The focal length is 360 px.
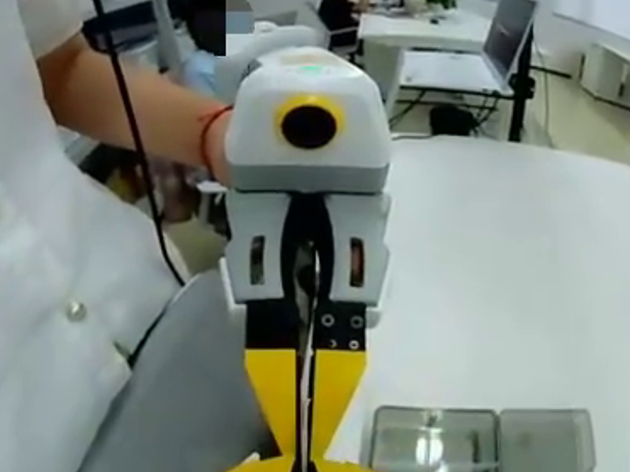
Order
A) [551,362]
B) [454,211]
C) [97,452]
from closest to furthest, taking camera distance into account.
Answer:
[97,452]
[551,362]
[454,211]

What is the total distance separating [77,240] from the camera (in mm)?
187

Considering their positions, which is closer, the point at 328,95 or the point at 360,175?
the point at 328,95

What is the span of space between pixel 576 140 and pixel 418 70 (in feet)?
8.03

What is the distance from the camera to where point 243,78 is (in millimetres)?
154

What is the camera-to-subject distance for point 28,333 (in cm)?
14.0

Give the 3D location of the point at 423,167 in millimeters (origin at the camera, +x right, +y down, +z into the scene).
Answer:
(203, -135, 653)

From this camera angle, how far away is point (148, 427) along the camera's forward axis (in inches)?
8.63

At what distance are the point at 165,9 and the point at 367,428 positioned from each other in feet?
7.23

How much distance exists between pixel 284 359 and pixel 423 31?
231.2 centimetres

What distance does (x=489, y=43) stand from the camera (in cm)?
81.8

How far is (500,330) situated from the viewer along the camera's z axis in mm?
378

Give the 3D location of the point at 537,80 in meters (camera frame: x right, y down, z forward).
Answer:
(2.660, -2.016, 3.481)

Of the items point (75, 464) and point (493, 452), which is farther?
point (493, 452)

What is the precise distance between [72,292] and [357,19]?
11.030 feet

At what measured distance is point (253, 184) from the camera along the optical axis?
172 mm

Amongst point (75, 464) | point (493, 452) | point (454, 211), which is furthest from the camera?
point (454, 211)

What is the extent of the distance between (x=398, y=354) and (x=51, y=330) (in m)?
0.33

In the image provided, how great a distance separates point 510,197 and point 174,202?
3.109ft

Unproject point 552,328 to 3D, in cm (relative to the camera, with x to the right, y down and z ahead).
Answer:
(29.9, 10.1, 36.8)

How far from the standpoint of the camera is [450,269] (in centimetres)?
45.9

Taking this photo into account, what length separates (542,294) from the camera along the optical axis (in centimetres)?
40.8

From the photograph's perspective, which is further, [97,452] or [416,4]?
[416,4]
